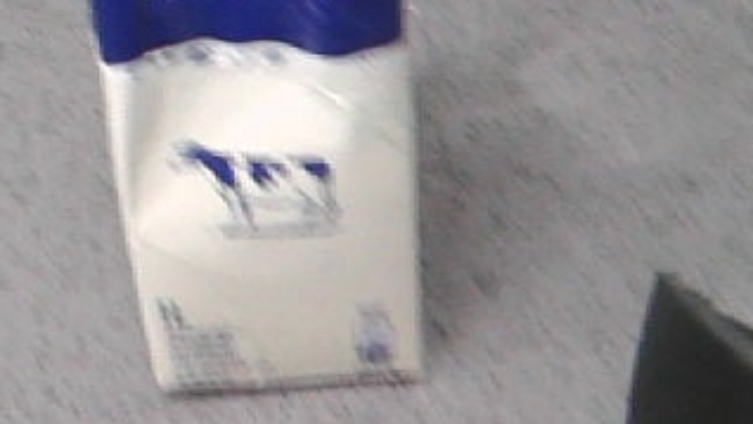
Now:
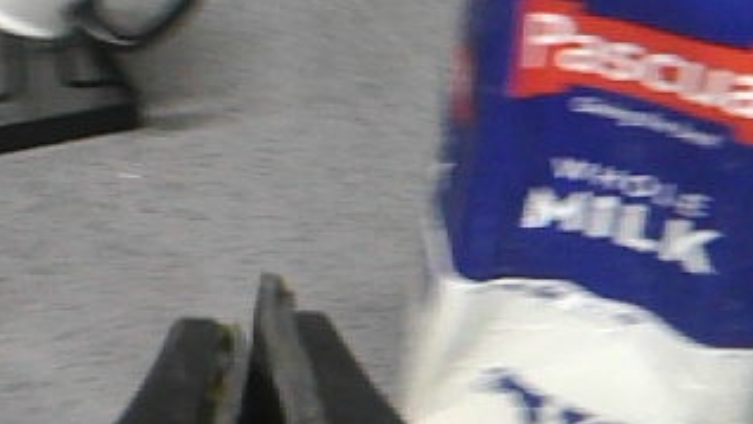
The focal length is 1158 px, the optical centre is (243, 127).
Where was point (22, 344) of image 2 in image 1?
[615, 32]
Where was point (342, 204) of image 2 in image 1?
out of view
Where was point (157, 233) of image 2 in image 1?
out of view
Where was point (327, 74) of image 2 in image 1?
out of view
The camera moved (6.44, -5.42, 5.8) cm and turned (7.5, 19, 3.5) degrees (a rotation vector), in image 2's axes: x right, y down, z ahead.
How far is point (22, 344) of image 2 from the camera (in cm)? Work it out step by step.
Match in image 1: (615, 32)
Lens distortion: small
Corrected for the turn = (615, 32) rotated by (-7.5, -19, -3.5) degrees = (217, 176)
Shift in x = 217 − 22 = 195 px
Pixels from centre = 217 − 243 = -26 px
Depth = (focal length × move right − pixels from centre × move ahead) ÷ shift = (1158 × 6.44 − (-26) × 5.8) ÷ 195 = (7457.52 − (-150.8)) ÷ 195 = 7608.32 ÷ 195 = 39.0 cm
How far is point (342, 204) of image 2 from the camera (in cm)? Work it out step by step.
Match in image 1: out of view, so can't triangulate
Depth ≈ 46.5 cm
